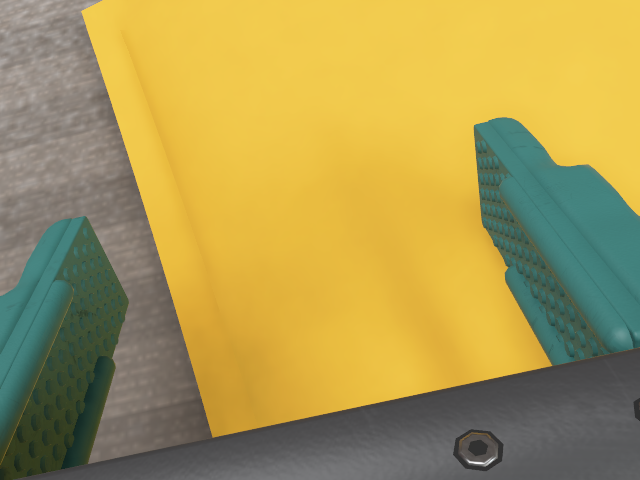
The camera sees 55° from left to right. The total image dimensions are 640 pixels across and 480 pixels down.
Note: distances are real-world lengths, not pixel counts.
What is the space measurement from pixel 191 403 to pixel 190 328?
0.02 meters

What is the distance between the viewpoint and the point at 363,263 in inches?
6.86

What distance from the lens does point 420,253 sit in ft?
0.54

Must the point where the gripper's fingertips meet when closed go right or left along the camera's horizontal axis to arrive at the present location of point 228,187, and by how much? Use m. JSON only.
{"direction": "left", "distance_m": 0.023}

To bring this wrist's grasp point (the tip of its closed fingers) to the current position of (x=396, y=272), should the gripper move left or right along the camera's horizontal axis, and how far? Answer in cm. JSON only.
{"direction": "right", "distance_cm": 2.9}

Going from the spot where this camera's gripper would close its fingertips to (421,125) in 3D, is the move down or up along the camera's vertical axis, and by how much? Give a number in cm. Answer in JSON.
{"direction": "up", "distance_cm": 2.8}

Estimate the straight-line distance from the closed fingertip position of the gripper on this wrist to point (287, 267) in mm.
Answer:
34

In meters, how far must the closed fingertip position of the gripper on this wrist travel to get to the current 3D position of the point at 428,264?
0.04

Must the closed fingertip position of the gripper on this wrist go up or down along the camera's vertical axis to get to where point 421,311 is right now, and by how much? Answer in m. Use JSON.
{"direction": "down", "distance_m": 0.024}

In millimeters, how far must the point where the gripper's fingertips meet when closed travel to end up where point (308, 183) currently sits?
37

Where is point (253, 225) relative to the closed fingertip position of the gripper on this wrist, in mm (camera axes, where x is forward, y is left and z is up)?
(39, 13, -1)

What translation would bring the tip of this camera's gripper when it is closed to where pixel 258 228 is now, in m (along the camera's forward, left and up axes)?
(0.038, 0.012, -0.002)

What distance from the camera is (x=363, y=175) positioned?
7.05 inches

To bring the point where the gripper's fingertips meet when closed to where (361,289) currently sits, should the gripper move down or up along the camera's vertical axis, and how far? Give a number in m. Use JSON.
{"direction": "down", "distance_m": 0.020}

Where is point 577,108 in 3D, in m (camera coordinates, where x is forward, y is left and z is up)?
(0.168, -0.071, 0.036)

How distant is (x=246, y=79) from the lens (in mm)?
212

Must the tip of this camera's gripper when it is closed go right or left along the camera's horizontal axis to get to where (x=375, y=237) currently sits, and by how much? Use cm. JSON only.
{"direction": "right", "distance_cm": 2.3}

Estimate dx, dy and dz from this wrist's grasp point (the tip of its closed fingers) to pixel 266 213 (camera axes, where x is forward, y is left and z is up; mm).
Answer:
(38, 9, 3)

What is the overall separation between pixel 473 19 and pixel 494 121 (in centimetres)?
6.6

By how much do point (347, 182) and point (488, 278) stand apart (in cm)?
5.1
